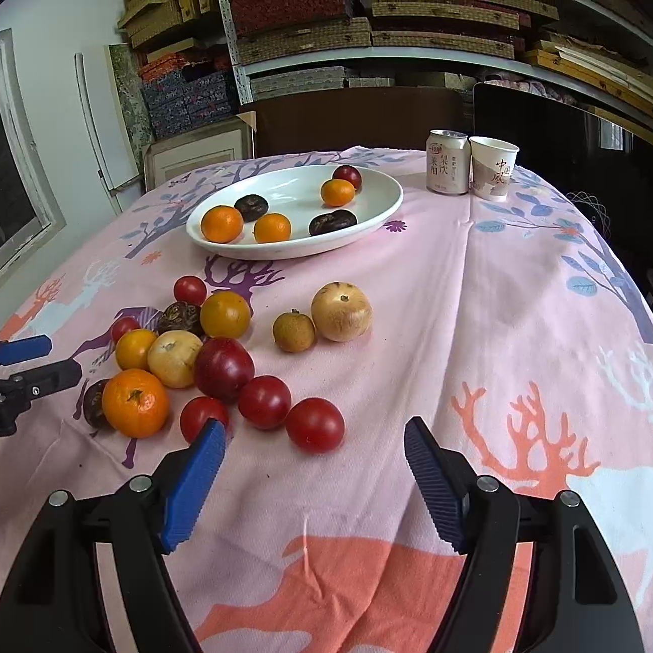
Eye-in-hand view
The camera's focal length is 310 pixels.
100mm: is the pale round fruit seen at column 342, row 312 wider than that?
nope

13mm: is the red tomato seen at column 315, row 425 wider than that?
yep

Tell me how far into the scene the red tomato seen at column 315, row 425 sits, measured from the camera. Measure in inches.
5.8in

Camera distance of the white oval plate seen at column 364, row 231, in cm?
26.6cm

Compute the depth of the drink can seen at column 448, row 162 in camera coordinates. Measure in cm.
33.5cm

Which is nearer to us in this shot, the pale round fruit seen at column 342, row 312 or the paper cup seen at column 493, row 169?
the pale round fruit

